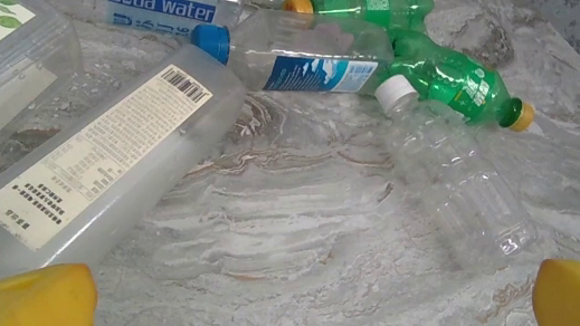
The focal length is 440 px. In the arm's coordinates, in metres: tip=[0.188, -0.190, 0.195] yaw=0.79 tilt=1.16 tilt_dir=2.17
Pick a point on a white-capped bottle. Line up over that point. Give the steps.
White-capped bottle: pixel (457, 182)
Going straight down, the gripper lands: below the picture
Gap right in the picture ≈ 0.171 m
Gap up in the picture ≈ 0.136 m
Picture right, in the arm's axes = (cos(yaw), sin(yaw)) = (cos(0.79), sin(0.79)) = (0.704, 0.710)
Picture up, in the arm's axes = (-sin(yaw), cos(yaw)) = (-0.710, 0.704)
Move = gap right · picture right + gap up · picture up = 0.171 · (0.704, 0.710) + 0.136 · (-0.710, 0.704) = (0.024, 0.217) m
Goal = tip + move = (0.188, -0.190) + (0.024, 0.217) = (0.212, 0.027) m
Distance to move = √(0.024² + 0.217²) = 0.218 m
Lined up already (within 0.02 m)? 0.218 ≥ 0.02, so no
